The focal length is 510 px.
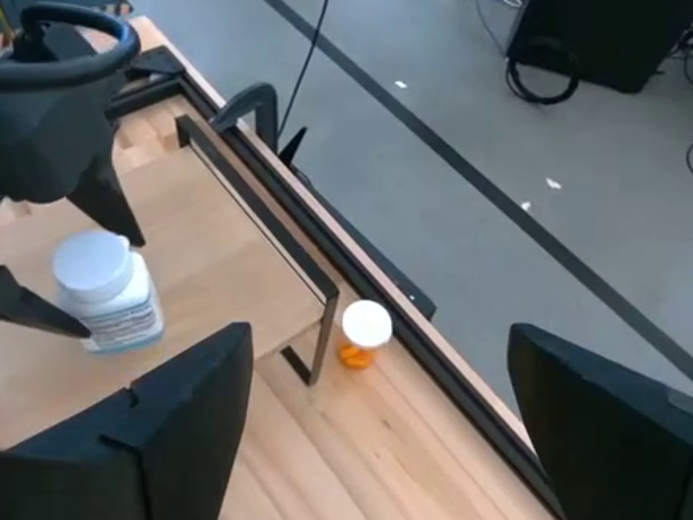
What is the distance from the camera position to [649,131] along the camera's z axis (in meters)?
2.15

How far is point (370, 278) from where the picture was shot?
0.55m

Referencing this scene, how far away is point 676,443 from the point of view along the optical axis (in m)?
0.06

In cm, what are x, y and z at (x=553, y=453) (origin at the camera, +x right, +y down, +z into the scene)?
(3.6, 3.4, 9.0)

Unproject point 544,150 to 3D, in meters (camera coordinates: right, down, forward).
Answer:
(0.772, -0.430, 2.002)

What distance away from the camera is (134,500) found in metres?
0.06

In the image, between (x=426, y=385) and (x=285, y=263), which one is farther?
(x=426, y=385)

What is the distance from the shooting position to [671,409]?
68mm

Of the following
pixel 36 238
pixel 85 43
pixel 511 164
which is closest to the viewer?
pixel 85 43

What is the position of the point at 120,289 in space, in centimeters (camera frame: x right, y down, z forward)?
(-12.5, 1.6, 27.8)

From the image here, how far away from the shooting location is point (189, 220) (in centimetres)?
40.2

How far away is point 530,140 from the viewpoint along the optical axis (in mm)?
2021

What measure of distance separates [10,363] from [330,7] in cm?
241.2

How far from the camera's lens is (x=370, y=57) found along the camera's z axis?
2.19m

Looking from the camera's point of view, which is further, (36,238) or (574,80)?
(574,80)

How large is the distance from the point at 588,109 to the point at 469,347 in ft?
4.31

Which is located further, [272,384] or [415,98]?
[415,98]

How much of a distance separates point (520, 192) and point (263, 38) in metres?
1.25

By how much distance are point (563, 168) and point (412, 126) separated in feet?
1.96

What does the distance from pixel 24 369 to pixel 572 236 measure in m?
1.77

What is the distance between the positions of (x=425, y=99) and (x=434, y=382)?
1757 millimetres

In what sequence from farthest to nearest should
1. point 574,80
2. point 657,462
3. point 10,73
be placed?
point 574,80
point 10,73
point 657,462

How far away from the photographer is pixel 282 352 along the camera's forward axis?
50.0cm
